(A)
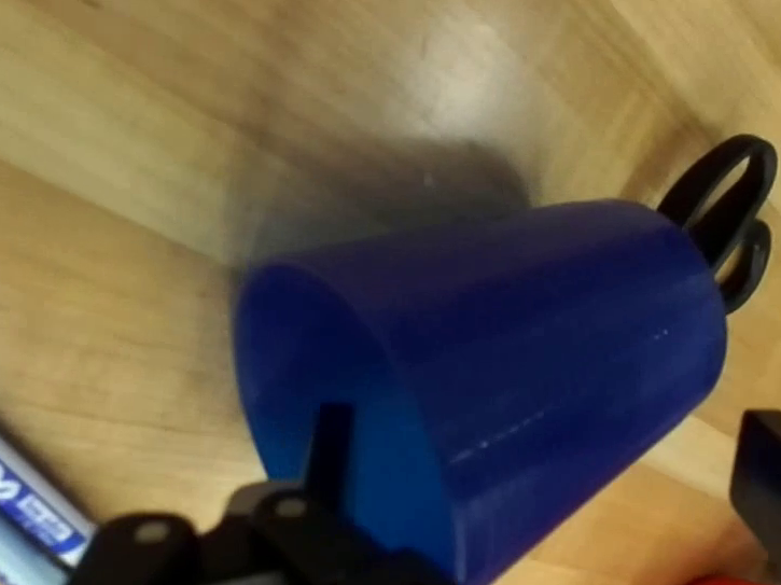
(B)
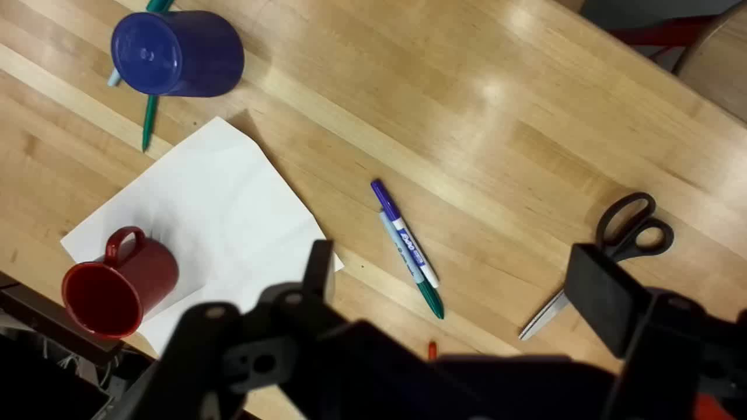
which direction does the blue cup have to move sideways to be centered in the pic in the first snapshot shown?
left
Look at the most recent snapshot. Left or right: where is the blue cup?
left
